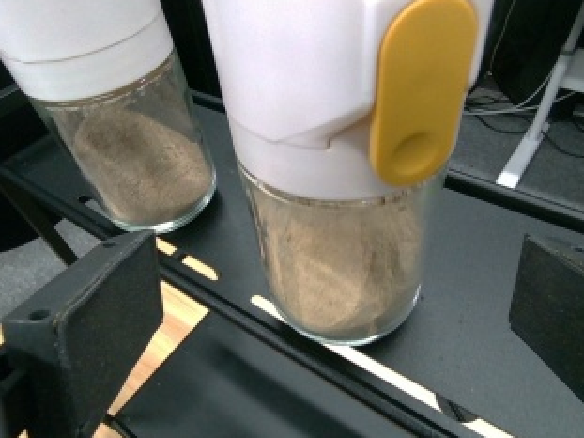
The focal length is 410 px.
Is the gap between the camera and the point at (226, 185) smaller than 300 mm? Answer yes or no. -> Yes
Does the point at (46, 275) appear deeper in the image than the point at (307, 202)? Answer yes or no. -> Yes
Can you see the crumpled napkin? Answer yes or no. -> No
For the log: distance between the point at (81, 288) and the upright spice jar located at (338, 183)? Answer "skip" if you can't see it. -> 54 mm
